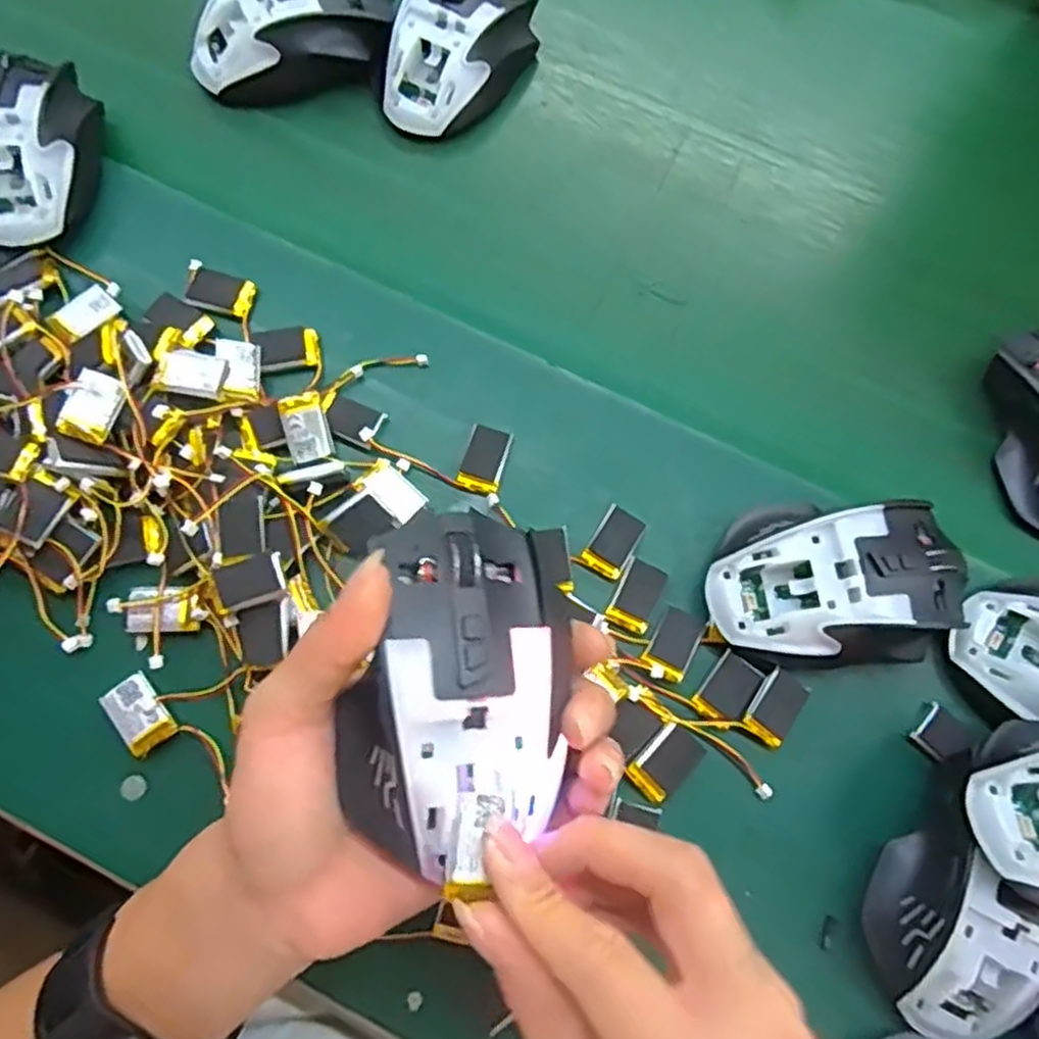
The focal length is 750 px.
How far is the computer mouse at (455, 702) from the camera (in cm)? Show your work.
Opposite edges: (511, 527), (417, 877)
Real size: about 11.6 cm
Size in the image = sqrt((511 - 417)^2 + (877 - 527)^2) = 362 px
Distance = focal length * real size / size in the image = 750 * 11.6 / 362 = 24.0 cm
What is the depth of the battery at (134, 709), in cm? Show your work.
Opposite edges: (116, 684), (157, 746)
Real size: about 3.3 cm
Size in the image = sqrt((157 - 116)^2 + (746 - 684)^2) = 74 px
Distance = focal length * real size / size in the image = 750 * 3.3 / 74 = 33.4 cm
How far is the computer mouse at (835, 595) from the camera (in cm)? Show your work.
Opposite edges: (703, 595), (968, 577)
Real size: about 11.8 cm
Size in the image = sqrt((968 - 703)^2 + (595 - 577)^2) = 266 px
Distance = focal length * real size / size in the image = 750 * 11.8 / 266 = 33.3 cm
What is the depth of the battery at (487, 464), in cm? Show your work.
Opposite edges: (494, 428), (474, 494)
Real size: about 3.3 cm
Size in the image = sqrt((494 - 474)^2 + (494 - 428)^2) = 69 px
Distance = focal length * real size / size in the image = 750 * 3.3 / 69 = 35.9 cm
